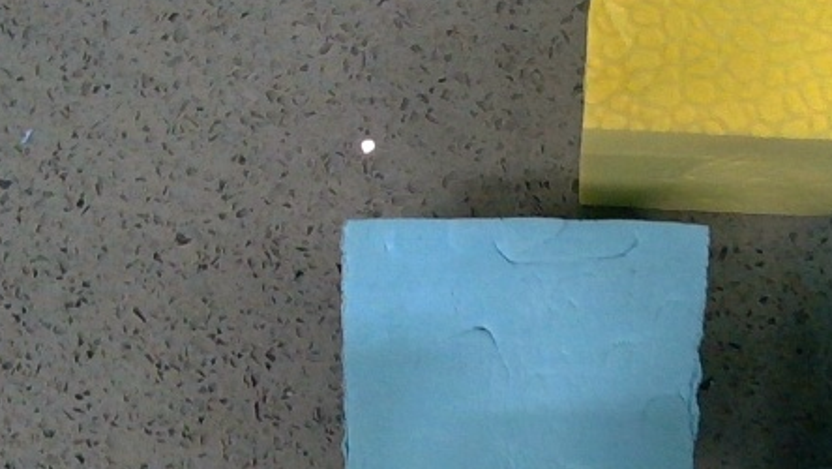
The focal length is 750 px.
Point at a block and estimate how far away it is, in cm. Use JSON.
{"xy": [523, 364], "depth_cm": 11.5}
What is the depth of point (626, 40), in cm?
10.6
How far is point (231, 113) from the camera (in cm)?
17.8
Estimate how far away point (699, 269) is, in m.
0.11
